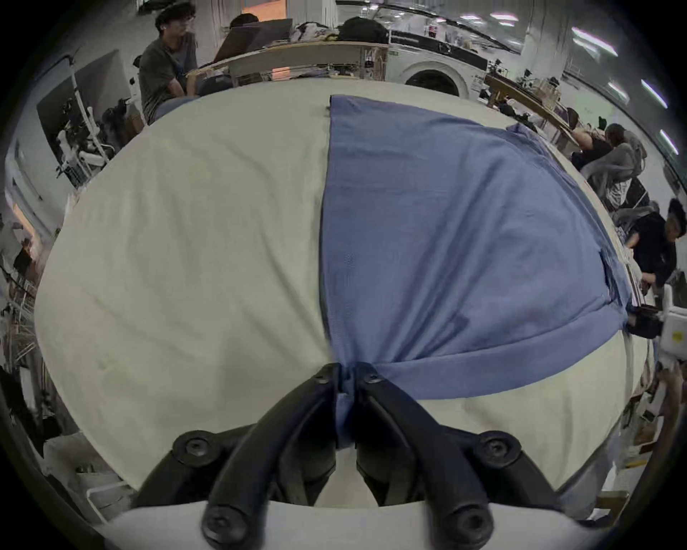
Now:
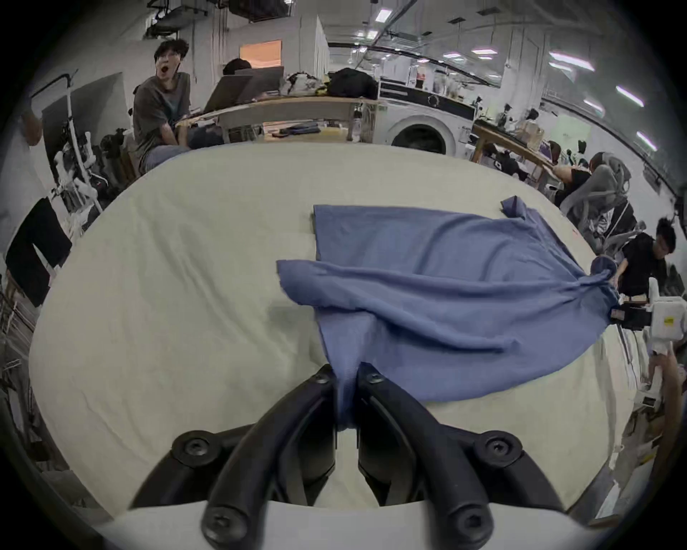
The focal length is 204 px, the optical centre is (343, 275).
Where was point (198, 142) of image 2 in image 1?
[208, 90]
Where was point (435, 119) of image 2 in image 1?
[447, 66]
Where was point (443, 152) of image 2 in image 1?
[456, 95]
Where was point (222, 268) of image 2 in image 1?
[240, 141]
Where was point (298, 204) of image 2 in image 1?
[313, 107]
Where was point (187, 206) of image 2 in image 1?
[205, 121]
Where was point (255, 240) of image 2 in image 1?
[272, 124]
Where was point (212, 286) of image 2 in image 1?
[230, 152]
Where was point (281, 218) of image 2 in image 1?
[297, 113]
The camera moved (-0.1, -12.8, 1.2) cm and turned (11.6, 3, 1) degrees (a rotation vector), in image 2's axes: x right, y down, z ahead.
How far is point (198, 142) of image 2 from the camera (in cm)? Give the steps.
Same point in image 1: (208, 90)
Lens distortion: too large to triangulate
Estimated depth ≈ 84.8 cm
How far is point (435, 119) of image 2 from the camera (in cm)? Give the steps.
Same point in image 1: (447, 66)
Lens distortion: too large to triangulate
Estimated depth ≈ 81.7 cm
